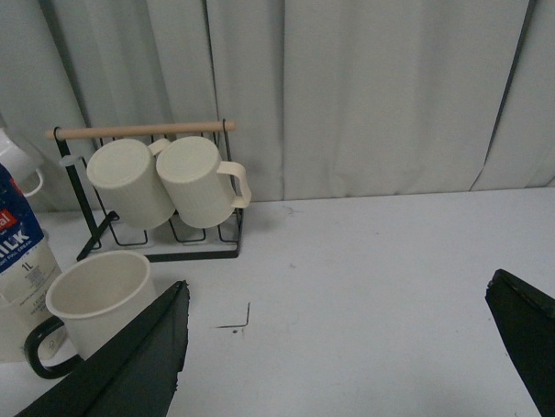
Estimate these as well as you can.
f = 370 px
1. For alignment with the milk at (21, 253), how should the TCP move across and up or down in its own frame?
26.1 cm left and 14.0 cm down
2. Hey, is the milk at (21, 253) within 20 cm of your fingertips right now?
no
